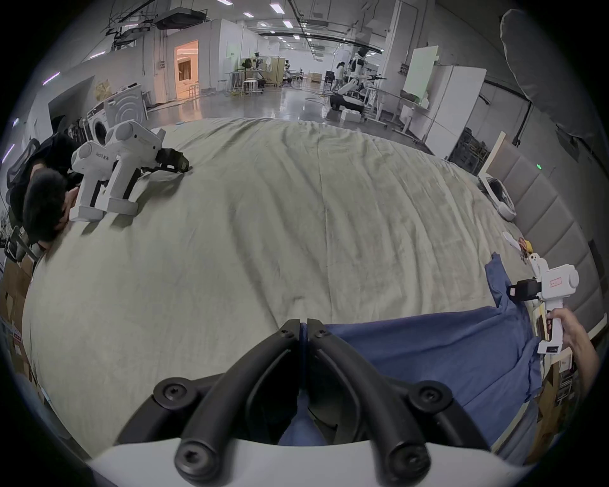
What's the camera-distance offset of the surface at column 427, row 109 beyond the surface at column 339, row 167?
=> about 1.779 m
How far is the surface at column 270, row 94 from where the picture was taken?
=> about 3.719 m
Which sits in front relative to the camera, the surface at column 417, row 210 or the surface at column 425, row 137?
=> the surface at column 417, row 210
